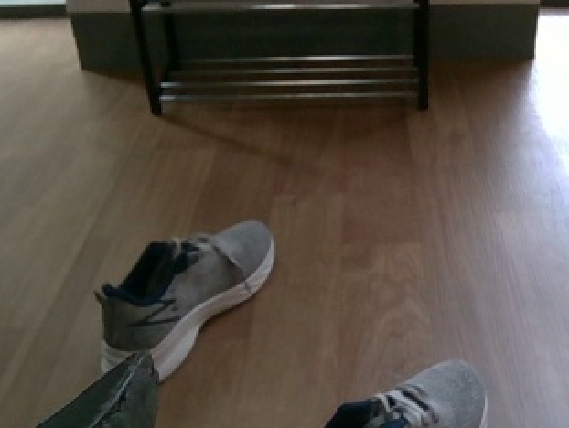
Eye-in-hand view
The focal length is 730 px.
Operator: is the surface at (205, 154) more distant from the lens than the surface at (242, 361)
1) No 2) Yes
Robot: 2
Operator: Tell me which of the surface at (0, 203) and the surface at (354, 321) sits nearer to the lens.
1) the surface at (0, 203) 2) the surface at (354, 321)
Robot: 2
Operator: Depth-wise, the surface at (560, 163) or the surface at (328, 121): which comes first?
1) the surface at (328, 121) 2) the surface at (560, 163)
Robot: 2
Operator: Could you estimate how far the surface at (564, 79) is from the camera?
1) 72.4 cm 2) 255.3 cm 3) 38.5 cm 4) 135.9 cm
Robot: 4
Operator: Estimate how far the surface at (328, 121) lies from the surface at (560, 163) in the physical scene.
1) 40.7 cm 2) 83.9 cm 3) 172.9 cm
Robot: 1
